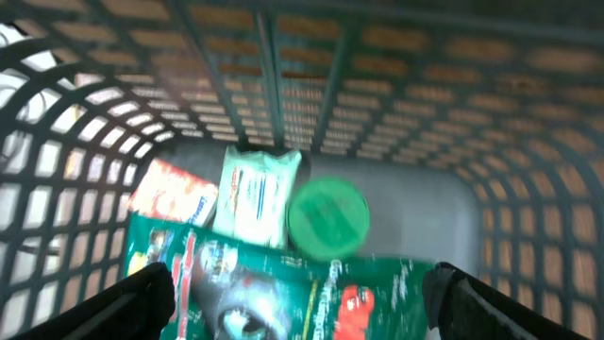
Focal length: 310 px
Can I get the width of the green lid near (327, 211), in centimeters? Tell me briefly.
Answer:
The estimated width of the green lid near (327, 211) is 6.4 cm.
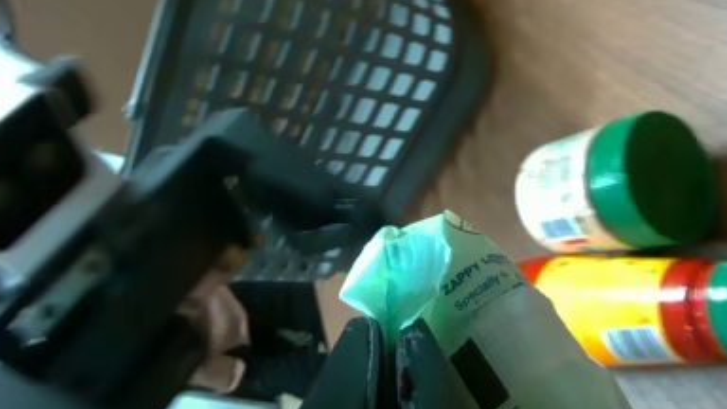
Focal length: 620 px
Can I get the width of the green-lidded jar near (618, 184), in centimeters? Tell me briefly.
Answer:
The estimated width of the green-lidded jar near (618, 184) is 6.2 cm.
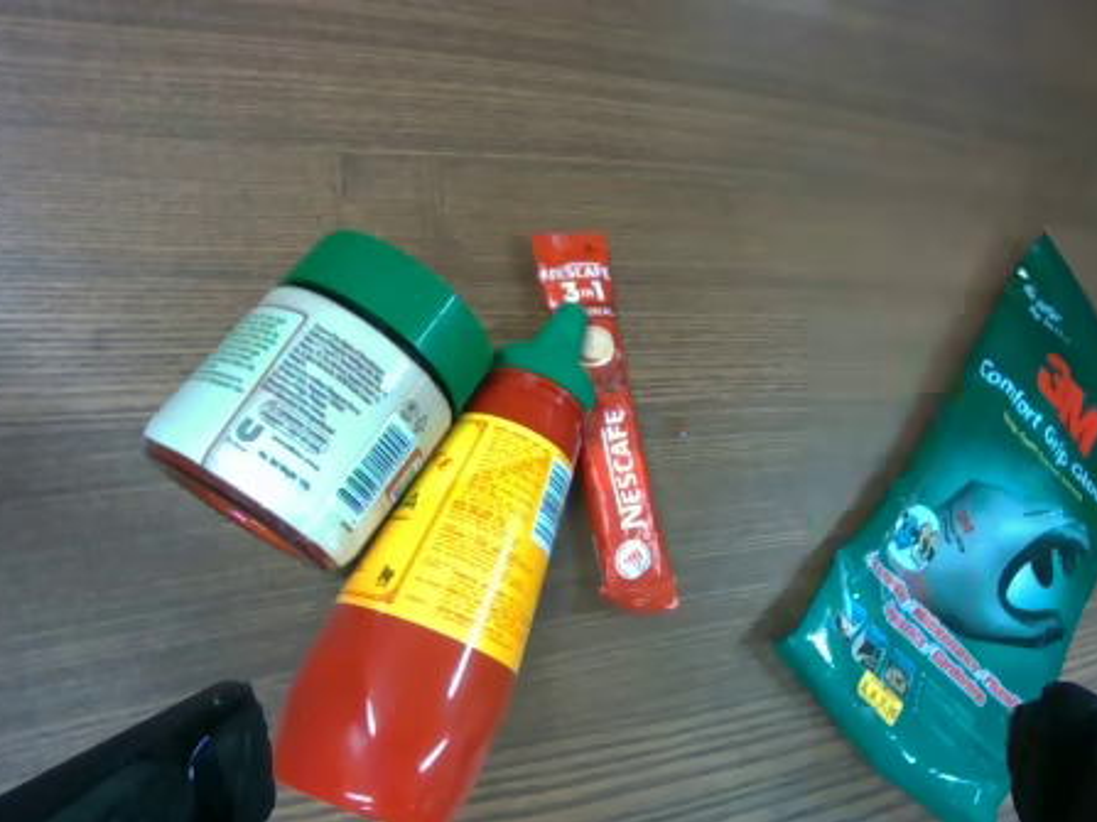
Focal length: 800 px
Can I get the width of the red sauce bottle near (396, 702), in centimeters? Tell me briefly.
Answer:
The estimated width of the red sauce bottle near (396, 702) is 4.9 cm.
